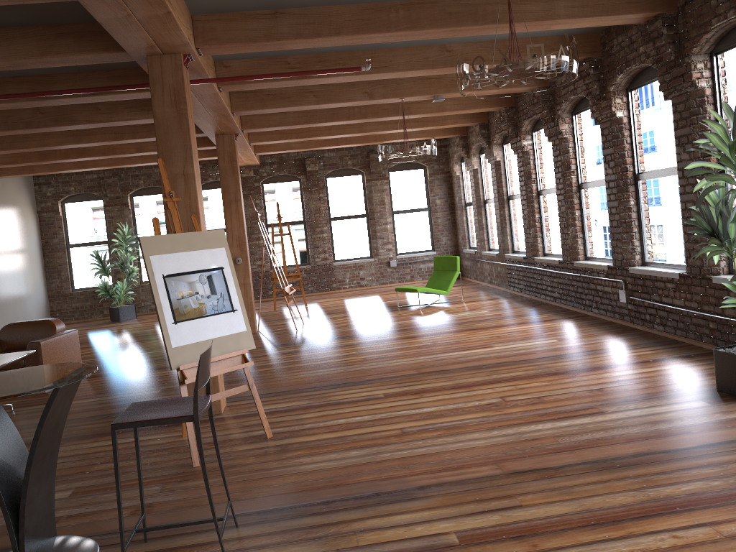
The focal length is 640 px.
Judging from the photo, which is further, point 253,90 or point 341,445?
point 253,90

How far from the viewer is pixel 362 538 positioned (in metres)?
3.03

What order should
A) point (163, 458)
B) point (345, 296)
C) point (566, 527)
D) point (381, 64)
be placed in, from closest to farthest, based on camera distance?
1. point (566, 527)
2. point (163, 458)
3. point (381, 64)
4. point (345, 296)

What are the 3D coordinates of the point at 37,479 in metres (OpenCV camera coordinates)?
(-1.56, 1.10, 3.00)

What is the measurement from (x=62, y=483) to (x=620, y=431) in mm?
3642

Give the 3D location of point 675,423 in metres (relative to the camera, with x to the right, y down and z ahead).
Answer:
(1.98, 1.14, 4.11)

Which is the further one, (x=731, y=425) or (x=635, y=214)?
(x=635, y=214)

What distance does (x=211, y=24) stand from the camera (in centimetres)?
537

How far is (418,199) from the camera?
15.1m

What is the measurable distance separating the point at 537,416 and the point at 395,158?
5.16 metres

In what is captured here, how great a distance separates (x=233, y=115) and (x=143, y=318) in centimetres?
686

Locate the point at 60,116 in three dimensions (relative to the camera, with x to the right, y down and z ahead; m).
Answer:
(-3.89, -1.65, 8.05)

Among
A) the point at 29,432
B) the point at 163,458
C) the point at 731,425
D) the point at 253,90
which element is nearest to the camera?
the point at 731,425

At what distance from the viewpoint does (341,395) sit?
5.64 m

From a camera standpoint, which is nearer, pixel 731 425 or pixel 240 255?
pixel 731 425

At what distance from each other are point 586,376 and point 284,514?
123 inches

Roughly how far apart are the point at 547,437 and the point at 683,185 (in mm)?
3271

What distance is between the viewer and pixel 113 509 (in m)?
3.67

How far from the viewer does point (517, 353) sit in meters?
6.58

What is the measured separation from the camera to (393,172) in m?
15.1

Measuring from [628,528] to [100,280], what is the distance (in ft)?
44.6

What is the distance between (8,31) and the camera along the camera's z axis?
205 inches

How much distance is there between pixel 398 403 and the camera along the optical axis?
5213mm
